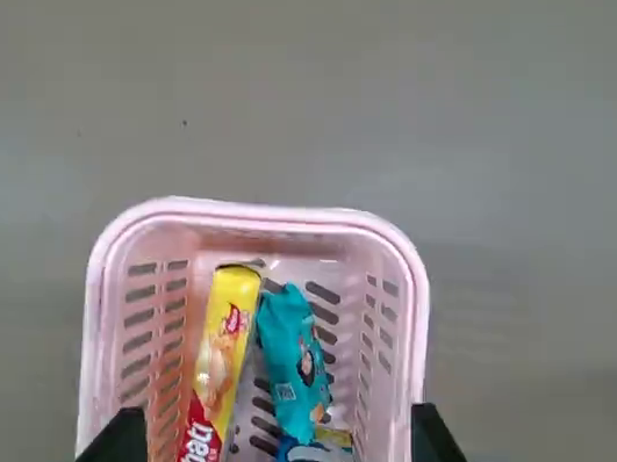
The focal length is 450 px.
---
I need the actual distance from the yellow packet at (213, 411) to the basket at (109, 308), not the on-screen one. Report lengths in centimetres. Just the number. 10.5
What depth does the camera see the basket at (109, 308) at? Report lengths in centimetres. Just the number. 26.5
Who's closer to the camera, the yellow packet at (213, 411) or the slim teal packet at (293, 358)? yellow packet
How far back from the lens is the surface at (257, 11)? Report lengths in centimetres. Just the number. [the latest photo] 41.6
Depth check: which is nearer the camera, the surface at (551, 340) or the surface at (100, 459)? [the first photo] surface at (100, 459)
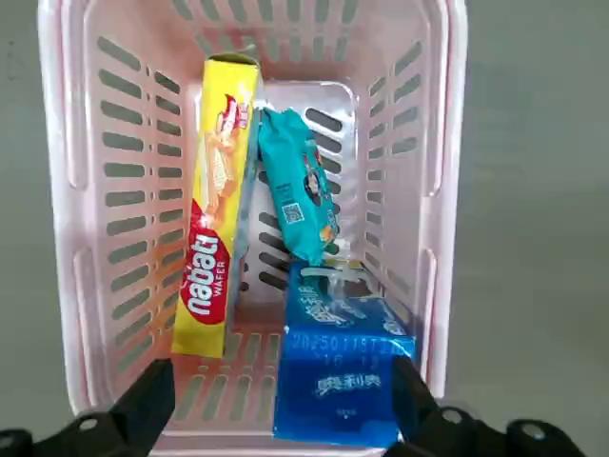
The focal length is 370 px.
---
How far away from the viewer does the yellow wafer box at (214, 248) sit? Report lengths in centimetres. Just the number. 23.8
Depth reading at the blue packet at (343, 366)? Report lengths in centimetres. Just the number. 16.3
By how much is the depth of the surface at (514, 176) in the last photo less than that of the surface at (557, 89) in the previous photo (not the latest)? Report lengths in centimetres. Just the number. 7.7
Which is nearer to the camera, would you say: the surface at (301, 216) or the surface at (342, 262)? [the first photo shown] surface at (301, 216)
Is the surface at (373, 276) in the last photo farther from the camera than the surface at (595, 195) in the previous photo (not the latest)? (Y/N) N
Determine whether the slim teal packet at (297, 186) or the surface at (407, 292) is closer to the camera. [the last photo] surface at (407, 292)
